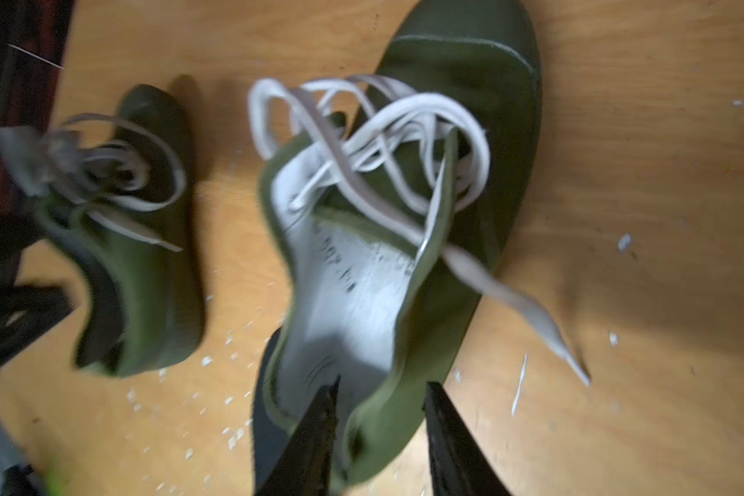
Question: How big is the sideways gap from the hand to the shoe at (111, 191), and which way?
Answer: left: 20.0 centimetres

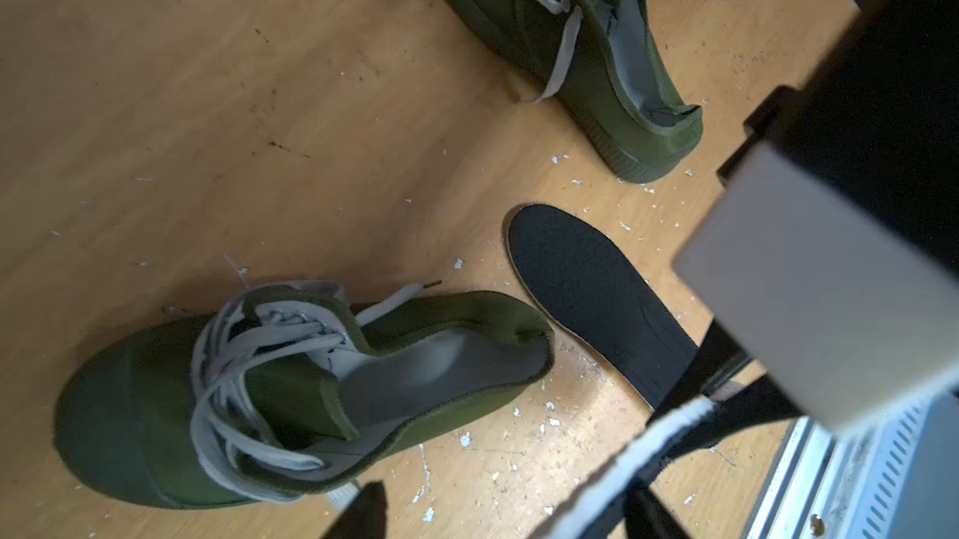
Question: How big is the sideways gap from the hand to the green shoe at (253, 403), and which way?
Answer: left: 11.4 centimetres

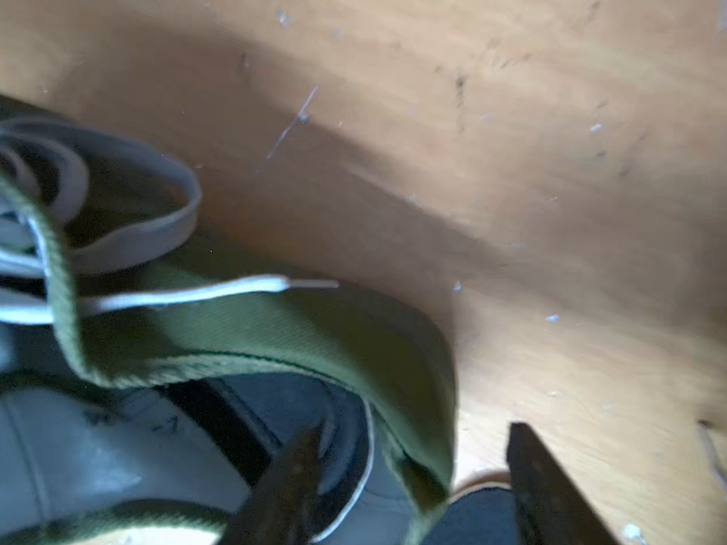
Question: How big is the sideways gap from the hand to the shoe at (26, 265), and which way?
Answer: left: 9.7 centimetres

